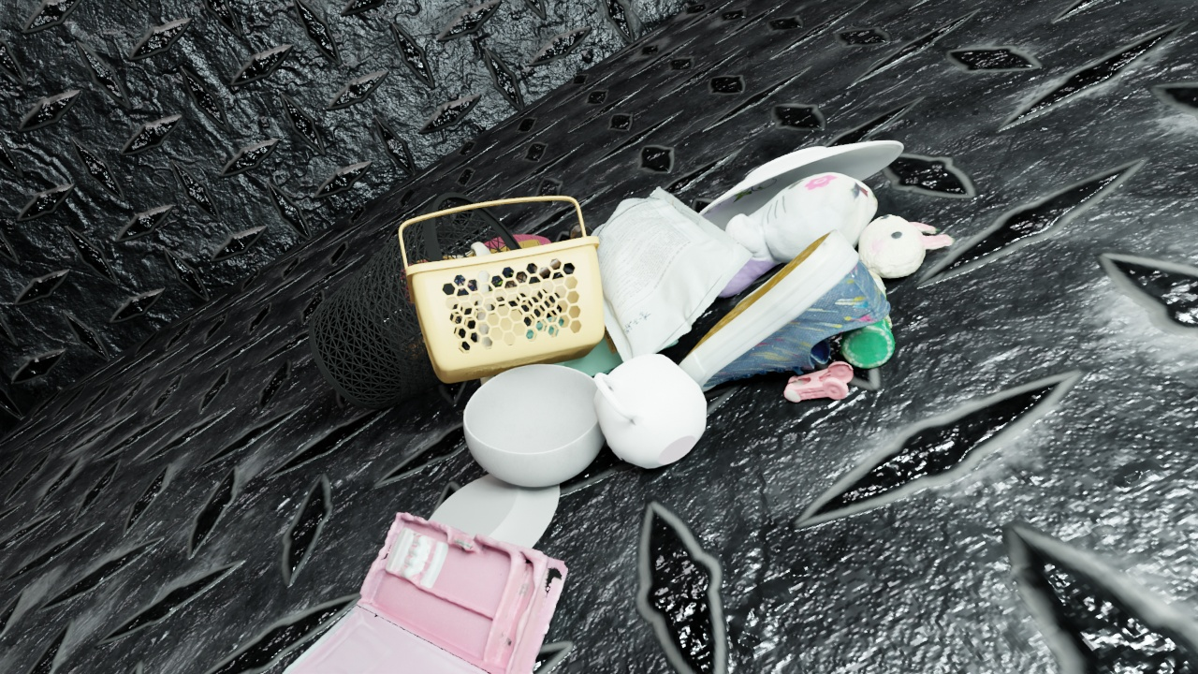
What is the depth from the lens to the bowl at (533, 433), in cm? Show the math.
Edge pixels: (463, 428), (600, 429)
Physical size parallel to the image plane: about 12.9 cm
Size in the image = sqrt((600 - 463)^2 + (429 - 428)^2) = 137 px
Focal length: about 860 px
Distance = focal length * physical size / size in the image = 860 * 12.9 / 137 = 81.0 cm
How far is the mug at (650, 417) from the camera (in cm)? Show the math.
Edge pixels: (649, 354), (649, 468)
Physical size parallel to the image plane: about 9.4 cm
Size in the image = 468 - 354 = 114 px
Distance = focal length * physical size / size in the image = 860 * 9.4 / 114 = 70.9 cm
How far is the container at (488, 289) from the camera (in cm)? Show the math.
Edge pixels: (413, 303), (599, 265)
Physical size parallel to the image plane: about 18.8 cm
Size in the image = sqrt((599 - 413)^2 + (303 - 265)^2) = 190 px
Distance = focal length * physical size / size in the image = 860 * 18.8 / 190 = 85.1 cm
